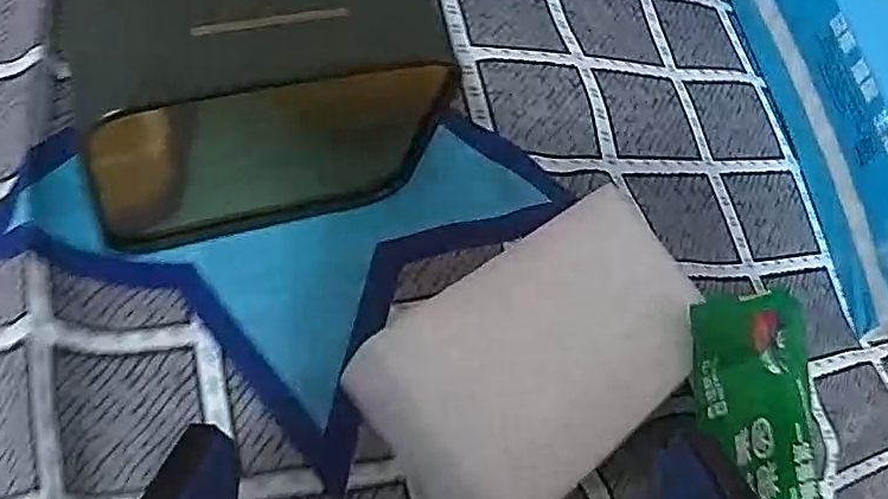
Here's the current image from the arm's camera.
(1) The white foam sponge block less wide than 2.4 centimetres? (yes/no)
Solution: no
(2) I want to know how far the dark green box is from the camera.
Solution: 13.0 centimetres
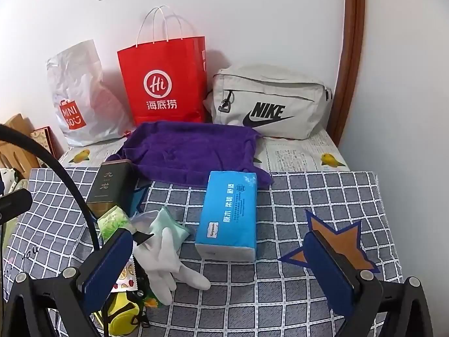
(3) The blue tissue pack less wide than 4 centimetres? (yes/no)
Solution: no
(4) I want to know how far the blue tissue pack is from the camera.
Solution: 28.1 centimetres
